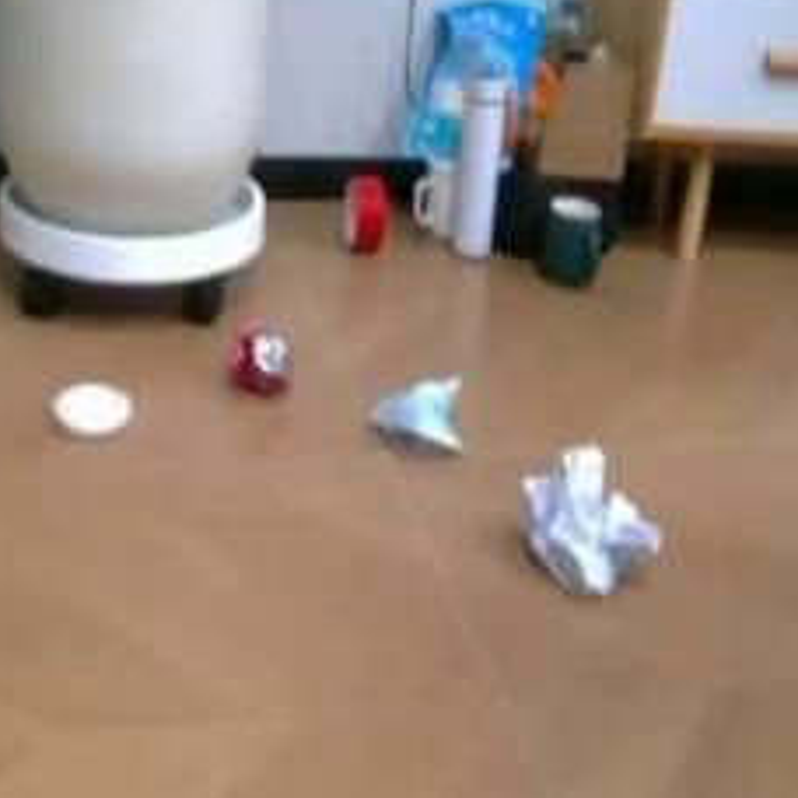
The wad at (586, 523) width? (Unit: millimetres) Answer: 114 millimetres
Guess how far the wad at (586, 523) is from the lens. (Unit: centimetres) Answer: 110.8 centimetres
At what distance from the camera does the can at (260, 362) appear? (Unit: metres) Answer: 1.375 metres
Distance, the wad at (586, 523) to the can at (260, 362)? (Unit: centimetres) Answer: 44.3 centimetres
